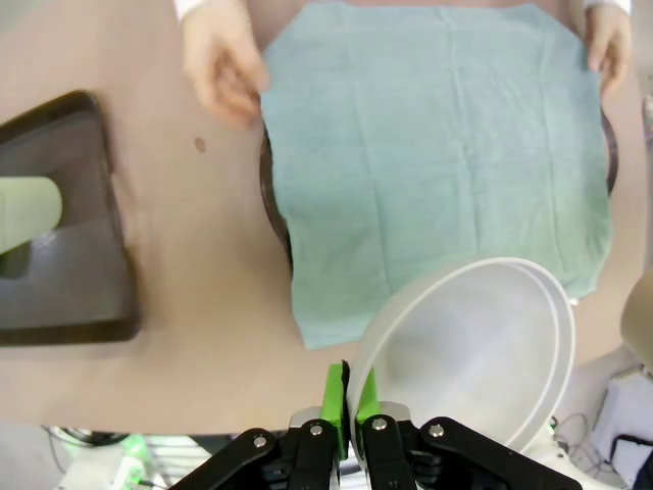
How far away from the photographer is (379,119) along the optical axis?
335 millimetres

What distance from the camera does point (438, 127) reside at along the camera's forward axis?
33.4 cm

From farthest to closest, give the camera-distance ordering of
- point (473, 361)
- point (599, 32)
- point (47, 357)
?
point (47, 357) > point (599, 32) > point (473, 361)

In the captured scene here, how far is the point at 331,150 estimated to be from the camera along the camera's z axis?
34.0cm

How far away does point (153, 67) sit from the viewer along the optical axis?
32.3cm

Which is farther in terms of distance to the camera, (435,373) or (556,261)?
(556,261)

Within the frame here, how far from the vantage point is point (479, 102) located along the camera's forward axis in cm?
32.6

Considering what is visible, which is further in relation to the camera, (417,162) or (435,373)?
(417,162)

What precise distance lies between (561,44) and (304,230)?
1.176 ft

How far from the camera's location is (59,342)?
0.35 meters

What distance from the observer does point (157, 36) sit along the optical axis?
12.40 inches

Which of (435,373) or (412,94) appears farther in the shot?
(412,94)

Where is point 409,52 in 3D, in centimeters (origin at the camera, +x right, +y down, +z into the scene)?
(8.8, -19.7, 32.3)

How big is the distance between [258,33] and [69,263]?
322mm

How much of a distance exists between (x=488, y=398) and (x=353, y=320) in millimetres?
215

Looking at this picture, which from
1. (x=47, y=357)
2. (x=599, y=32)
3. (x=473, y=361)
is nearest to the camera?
(x=473, y=361)

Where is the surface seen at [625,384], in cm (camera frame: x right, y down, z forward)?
(132.6, 57.3, 114.0)

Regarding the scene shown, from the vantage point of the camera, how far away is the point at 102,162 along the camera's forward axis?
332mm

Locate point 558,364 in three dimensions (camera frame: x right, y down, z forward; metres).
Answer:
(0.120, 0.057, 0.154)

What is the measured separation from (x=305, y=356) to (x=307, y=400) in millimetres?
66

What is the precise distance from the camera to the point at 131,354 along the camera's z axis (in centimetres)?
38.9

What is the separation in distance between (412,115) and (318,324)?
0.23 meters

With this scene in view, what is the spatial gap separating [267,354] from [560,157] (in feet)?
1.33
